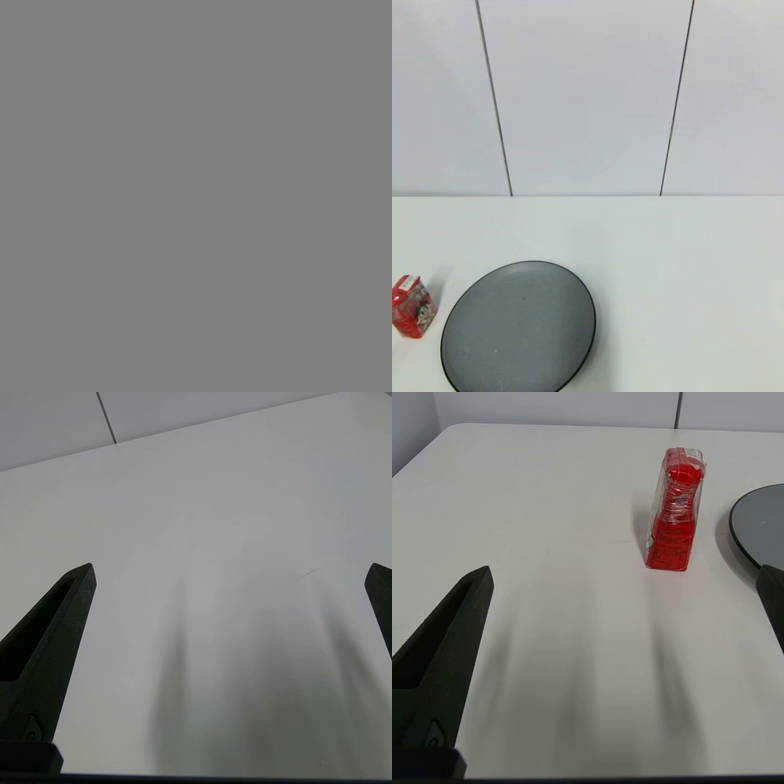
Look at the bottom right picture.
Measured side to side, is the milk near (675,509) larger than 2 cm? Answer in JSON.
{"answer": true}
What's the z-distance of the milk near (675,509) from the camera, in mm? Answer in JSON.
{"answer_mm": 260}
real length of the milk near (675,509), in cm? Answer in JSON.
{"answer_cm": 9.6}
